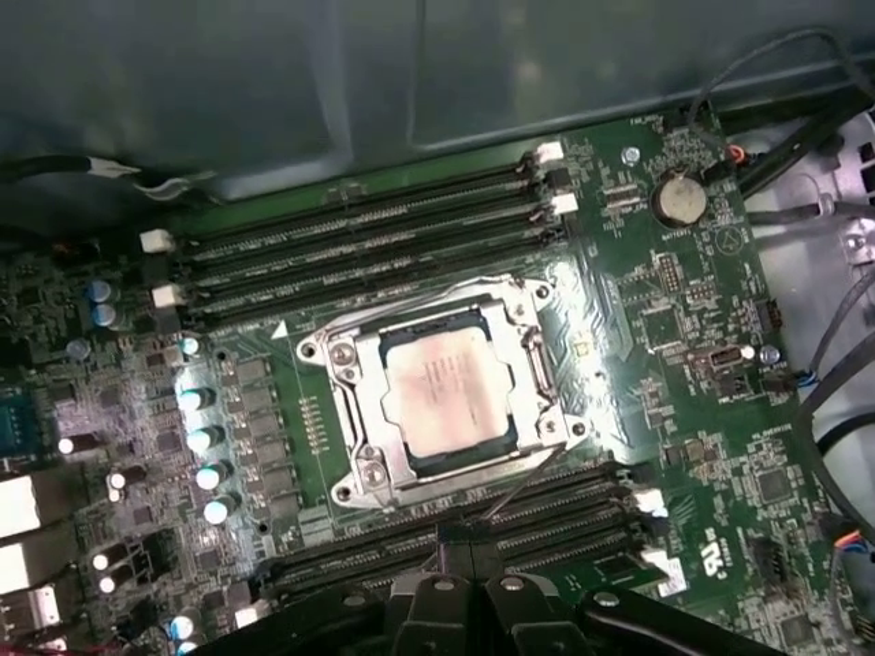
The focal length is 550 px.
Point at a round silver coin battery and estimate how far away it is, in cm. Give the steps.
Pixel: (678, 198)
Endpoints: (655, 214), (704, 189)
Span in the image = √((704 - 655)² + (214 - 189)²) = 55 px
Physical span ≈ 2.3 cm
Distance = focal length · physical span / span in the image = 550 · 2.3 / 55 = 23.0 cm
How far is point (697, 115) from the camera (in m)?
0.22
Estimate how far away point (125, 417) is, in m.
0.20
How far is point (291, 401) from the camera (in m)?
0.20
